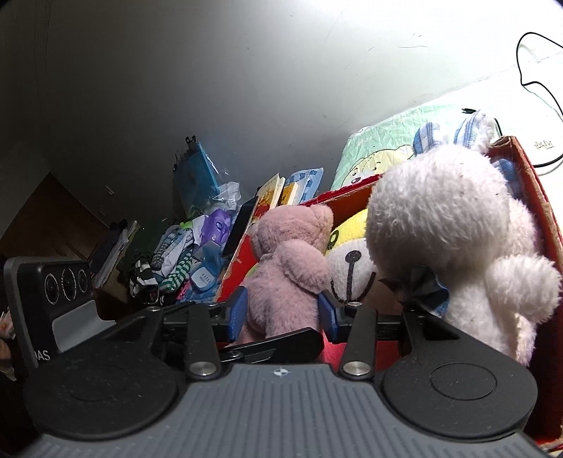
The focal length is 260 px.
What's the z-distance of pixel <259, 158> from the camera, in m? Pixel <259, 158> sits about 0.801m away.
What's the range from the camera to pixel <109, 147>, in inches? Looks like 41.9in.
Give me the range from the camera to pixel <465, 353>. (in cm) Somewhere near 5.3cm.
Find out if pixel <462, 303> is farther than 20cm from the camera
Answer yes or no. no
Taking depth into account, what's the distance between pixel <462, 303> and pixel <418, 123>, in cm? That's roughly 48.0cm.
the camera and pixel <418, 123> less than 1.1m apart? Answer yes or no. yes
